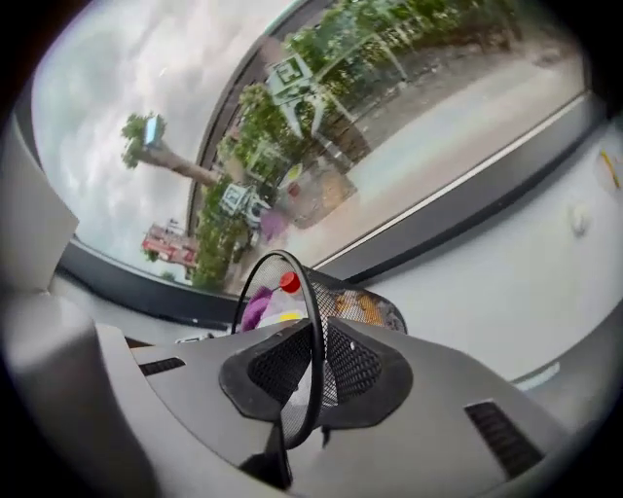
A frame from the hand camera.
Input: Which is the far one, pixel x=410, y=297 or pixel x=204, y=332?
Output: pixel x=204, y=332
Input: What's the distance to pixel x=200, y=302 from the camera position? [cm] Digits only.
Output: 53.0
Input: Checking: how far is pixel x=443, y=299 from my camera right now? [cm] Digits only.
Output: 21.3
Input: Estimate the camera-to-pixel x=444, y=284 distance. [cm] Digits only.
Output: 22.0
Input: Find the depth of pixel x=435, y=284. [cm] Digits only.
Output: 23.2
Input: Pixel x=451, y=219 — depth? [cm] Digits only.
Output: 20.6
